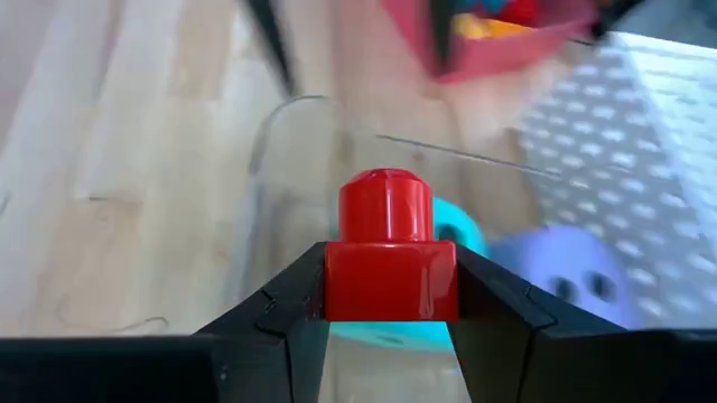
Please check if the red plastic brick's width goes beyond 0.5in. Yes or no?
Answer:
yes
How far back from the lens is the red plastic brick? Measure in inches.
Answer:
3.5in
